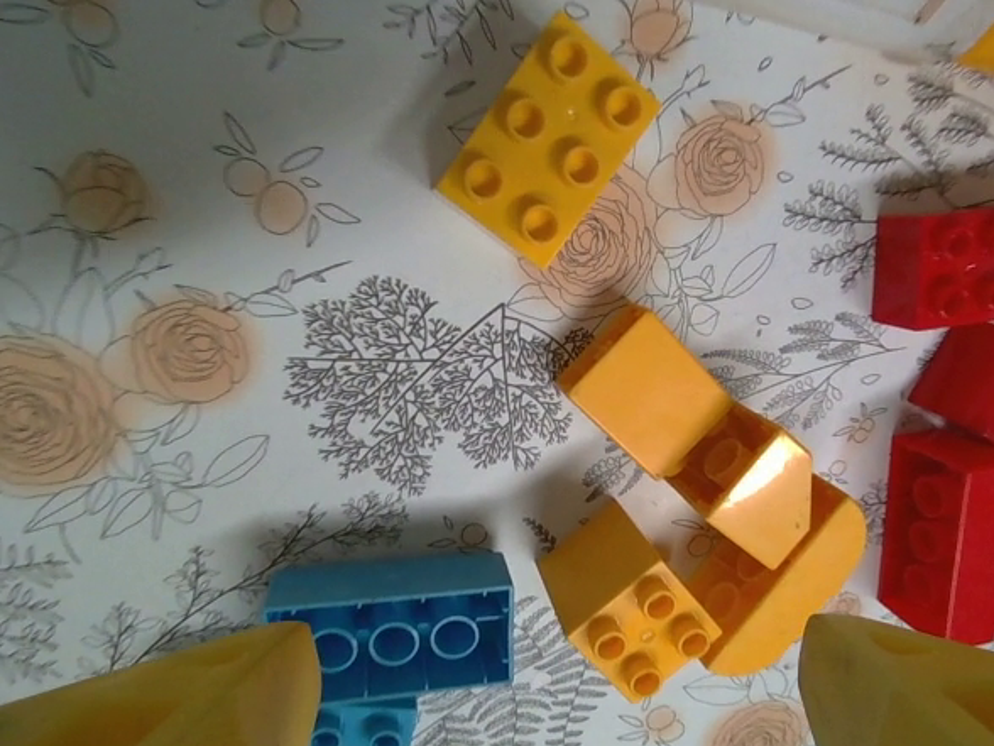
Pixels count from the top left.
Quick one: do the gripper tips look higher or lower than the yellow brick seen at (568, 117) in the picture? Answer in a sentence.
In the picture, the gripper tips appear lower than the yellow brick seen at (568, 117).

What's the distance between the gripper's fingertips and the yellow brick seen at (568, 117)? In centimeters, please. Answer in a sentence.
From the end effector fingertips to the yellow brick seen at (568, 117) it is 11.4cm.

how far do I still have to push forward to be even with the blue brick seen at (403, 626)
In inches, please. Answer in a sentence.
The along-axis distance from the fingertips to the blue brick seen at (403, 626) works out to 2.4in.

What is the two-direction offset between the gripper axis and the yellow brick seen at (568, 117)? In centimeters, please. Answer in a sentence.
In the tool frame, pointing the fingers straight at the yellow brick seen at (568, 117) calls for a shift of 0.3cm right and 6.6cm up.

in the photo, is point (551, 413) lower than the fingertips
No.

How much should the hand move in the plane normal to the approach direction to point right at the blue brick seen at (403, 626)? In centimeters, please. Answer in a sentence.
To center the blue brick seen at (403, 626) on the tool axis, the gripper moves 4.0cm left and 5.6cm down.

